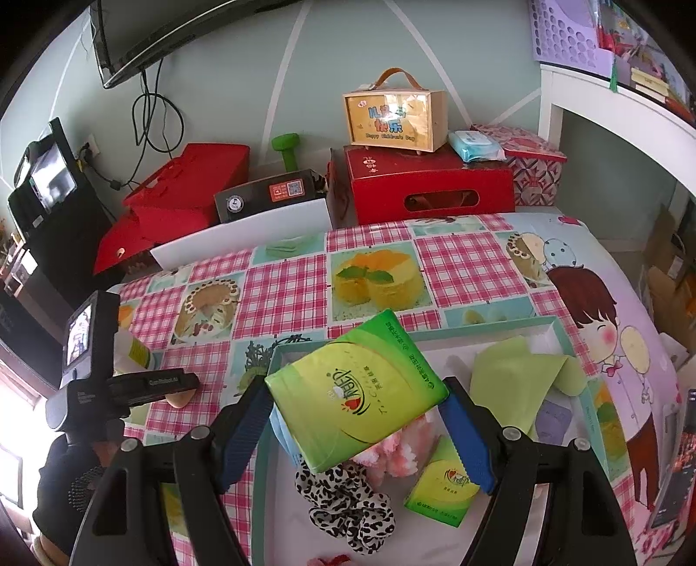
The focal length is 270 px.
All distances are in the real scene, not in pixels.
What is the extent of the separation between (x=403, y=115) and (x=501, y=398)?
1.692ft

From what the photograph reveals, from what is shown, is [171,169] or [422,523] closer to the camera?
[422,523]

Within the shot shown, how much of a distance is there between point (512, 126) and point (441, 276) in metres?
0.620

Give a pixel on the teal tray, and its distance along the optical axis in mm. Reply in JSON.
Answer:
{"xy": [479, 329], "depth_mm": 234}

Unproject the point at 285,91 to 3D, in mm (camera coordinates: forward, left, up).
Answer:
(483, 167, 530)

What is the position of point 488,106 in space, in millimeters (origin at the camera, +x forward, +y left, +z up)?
(497, -363, 539)

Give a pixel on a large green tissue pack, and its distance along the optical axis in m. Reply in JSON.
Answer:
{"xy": [348, 370], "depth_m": 0.105}

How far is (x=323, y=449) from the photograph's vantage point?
0.092 m

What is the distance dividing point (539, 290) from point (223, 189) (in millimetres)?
557

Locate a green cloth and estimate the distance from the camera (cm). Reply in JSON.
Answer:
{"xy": [513, 379], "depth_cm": 18.2}

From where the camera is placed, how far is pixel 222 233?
440 millimetres

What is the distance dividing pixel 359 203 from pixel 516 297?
0.308 metres

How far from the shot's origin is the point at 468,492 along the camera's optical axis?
14.5 centimetres

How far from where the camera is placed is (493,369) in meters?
0.198

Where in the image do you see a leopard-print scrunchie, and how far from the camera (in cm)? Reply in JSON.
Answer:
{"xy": [348, 505], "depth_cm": 15.3}

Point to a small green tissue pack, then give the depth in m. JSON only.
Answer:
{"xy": [444, 488], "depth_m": 0.149}

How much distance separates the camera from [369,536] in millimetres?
127

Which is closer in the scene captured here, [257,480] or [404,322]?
[257,480]

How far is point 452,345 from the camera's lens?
0.246m

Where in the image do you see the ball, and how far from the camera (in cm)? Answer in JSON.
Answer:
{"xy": [181, 399], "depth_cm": 24.4}

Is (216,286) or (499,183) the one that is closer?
(216,286)

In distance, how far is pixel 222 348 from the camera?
299 mm

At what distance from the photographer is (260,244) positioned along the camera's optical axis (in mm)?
459
